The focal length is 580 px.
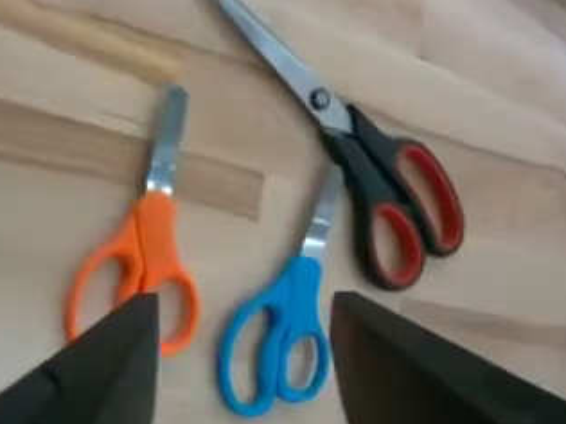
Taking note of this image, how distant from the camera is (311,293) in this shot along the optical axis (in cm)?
28.9

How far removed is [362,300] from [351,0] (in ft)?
0.840

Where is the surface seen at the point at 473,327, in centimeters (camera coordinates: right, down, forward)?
(11.0, 6.8, 36.1)

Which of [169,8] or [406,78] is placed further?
[406,78]

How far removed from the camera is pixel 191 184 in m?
0.264

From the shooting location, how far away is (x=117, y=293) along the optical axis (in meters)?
0.241

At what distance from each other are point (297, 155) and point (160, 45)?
8.7 cm

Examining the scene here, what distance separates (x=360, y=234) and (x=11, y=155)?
17.8 centimetres

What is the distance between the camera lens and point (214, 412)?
0.868ft

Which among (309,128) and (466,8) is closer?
(309,128)

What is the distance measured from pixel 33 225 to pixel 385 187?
17.9cm

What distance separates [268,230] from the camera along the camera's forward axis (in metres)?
0.286

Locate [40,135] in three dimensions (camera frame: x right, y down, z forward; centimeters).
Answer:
(-9.9, -3.1, 22.7)

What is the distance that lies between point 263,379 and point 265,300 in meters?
0.037

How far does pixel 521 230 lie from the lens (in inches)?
15.39

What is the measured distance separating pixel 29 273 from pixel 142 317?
15.5cm

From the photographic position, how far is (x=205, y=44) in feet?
0.892

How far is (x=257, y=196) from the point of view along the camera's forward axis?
283 mm

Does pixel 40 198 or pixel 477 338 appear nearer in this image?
pixel 40 198

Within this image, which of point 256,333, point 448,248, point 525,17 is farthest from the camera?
point 525,17

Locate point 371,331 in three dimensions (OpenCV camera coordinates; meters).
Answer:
(0.013, 0.018, 0.090)

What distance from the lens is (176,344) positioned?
25.2 centimetres

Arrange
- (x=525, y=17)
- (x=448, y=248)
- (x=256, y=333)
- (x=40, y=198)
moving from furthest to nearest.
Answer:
1. (x=525, y=17)
2. (x=448, y=248)
3. (x=256, y=333)
4. (x=40, y=198)
